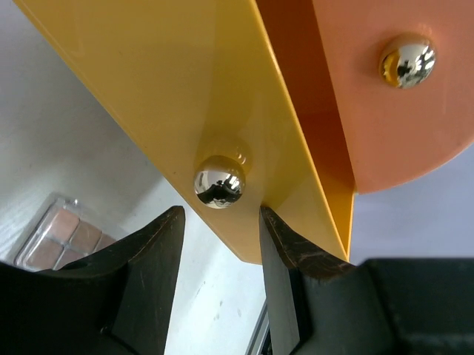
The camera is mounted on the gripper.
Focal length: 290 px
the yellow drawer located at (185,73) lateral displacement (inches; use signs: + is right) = -0.4
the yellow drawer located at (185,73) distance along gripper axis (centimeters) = 1.4
